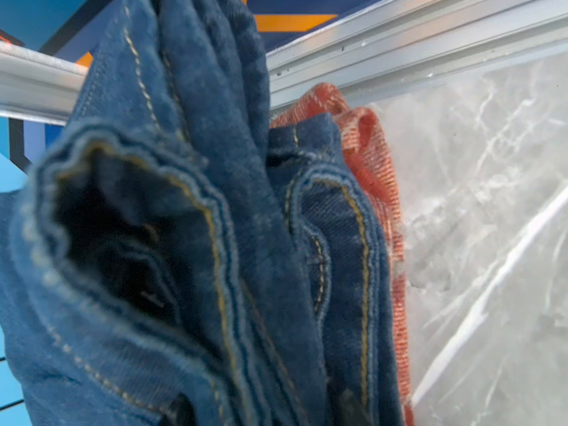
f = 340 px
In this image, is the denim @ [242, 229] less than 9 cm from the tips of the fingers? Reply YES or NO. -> YES
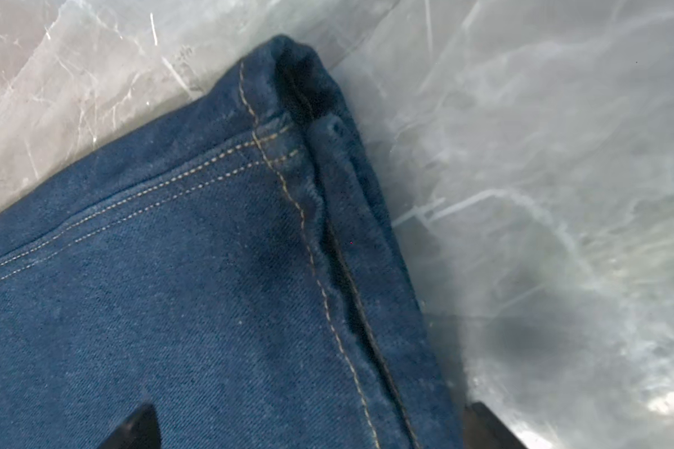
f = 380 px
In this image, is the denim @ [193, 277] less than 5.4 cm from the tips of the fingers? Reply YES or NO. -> NO
